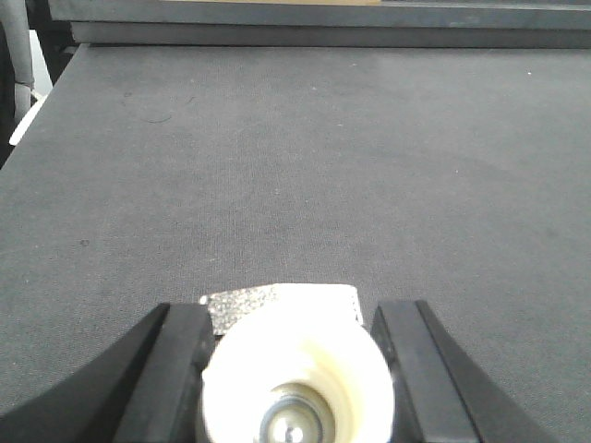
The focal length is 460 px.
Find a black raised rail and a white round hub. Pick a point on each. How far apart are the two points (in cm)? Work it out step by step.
Black raised rail: pixel (315, 36), depth ≈ 86.3 cm
White round hub: pixel (295, 379), depth ≈ 10.7 cm
Gap in the image plane ≈ 35.6 cm
Depth gap = 86.3 - 10.7 = 75.6 cm
Straight-line distance = √(gap in the image plane² + depth gap²) = √(35.6² + 75.6²) = 83.6 cm
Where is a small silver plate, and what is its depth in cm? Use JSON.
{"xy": [231, 305], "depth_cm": 14.8}
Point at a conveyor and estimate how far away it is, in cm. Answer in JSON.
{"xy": [295, 166], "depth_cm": 58.3}
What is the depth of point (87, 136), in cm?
62.1
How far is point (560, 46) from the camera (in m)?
0.925
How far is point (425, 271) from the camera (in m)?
0.452
